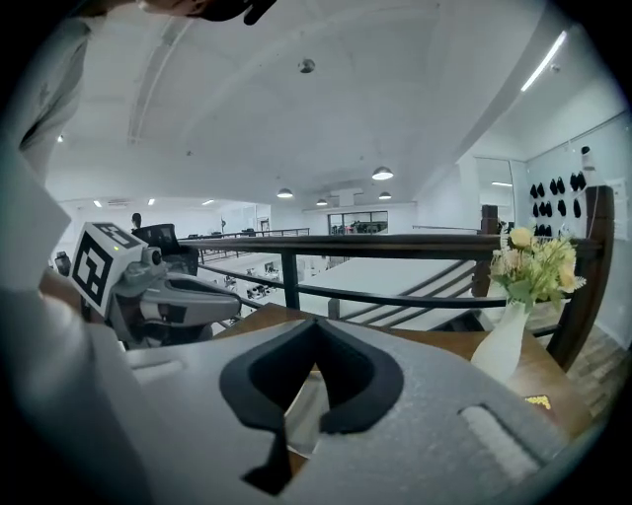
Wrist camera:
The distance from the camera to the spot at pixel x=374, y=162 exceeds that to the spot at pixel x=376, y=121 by 1.57 meters.
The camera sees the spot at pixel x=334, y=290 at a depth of 0.60 meters.
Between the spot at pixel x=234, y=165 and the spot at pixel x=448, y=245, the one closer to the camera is the spot at pixel x=448, y=245.
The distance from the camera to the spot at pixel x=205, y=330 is 0.13 meters.
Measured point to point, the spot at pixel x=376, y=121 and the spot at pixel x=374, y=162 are 1.65 meters apart.
